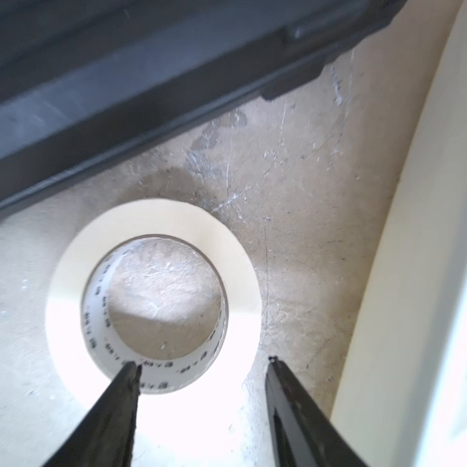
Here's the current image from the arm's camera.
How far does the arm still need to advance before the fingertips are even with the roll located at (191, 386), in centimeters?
2.7
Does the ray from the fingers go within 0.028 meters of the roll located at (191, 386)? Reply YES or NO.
NO.
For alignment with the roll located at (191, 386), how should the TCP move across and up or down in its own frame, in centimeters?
left 0.9; down 4.5
